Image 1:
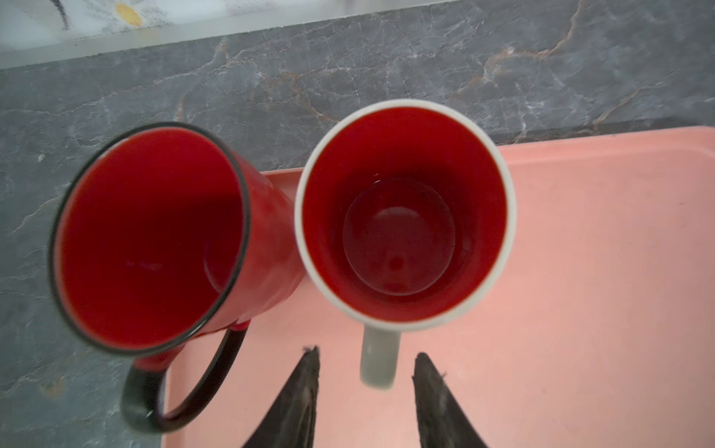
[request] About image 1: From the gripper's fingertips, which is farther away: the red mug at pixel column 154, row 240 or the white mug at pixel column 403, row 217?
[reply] The red mug
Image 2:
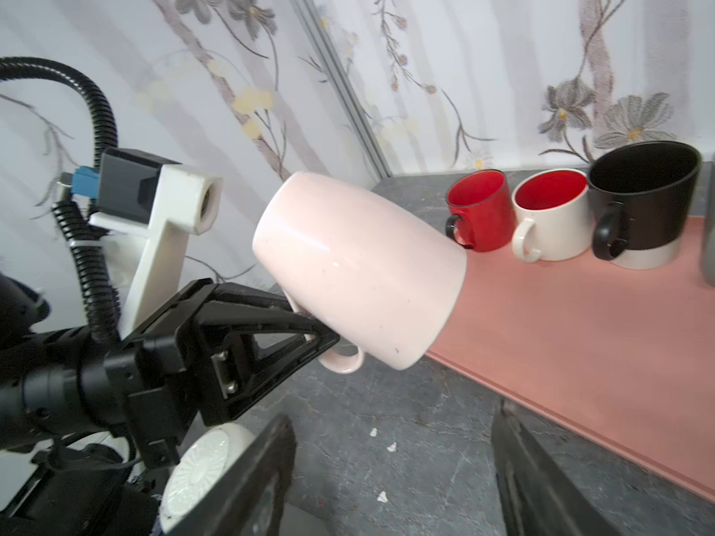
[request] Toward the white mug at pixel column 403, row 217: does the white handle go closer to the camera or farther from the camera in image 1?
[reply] Farther
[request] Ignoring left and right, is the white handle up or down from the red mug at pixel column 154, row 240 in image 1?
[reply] Down
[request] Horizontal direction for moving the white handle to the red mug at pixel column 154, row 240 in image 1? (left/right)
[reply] Left
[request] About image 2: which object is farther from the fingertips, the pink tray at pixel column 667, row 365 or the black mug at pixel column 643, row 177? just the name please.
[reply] The black mug
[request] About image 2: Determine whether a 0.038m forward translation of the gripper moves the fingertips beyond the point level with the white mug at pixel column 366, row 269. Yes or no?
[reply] No
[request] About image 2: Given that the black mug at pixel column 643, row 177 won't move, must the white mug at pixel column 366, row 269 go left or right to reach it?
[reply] Right
